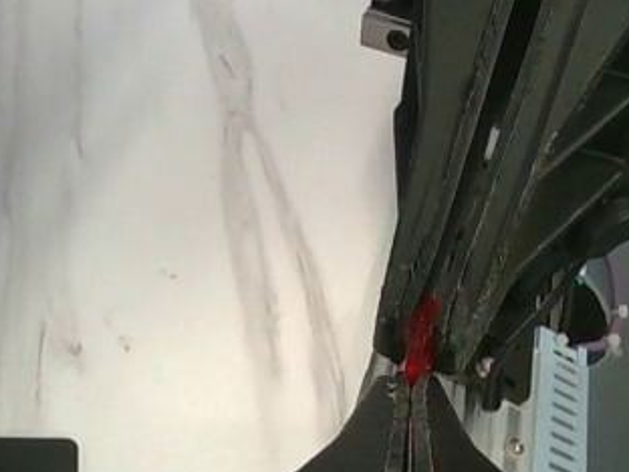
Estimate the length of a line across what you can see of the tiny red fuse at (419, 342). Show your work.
Real size ≈ 1.5 cm
Endpoints: (414, 382), (426, 298)
Size in pixels = sqrt((426 - 414)^2 + (382 - 298)^2) = 85 px
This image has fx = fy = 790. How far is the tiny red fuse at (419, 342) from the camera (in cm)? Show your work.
Distance from the camera = focal length * real size / size in pixels = 790 * 1.5 / 85 = 13.9 cm
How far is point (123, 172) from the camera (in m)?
0.424
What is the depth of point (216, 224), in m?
0.436
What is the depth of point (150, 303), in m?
0.389
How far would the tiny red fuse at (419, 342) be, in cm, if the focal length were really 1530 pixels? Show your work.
Distance from the camera = focal length * real size / size in pixels = 1530 * 1.5 / 85 = 27.0 cm
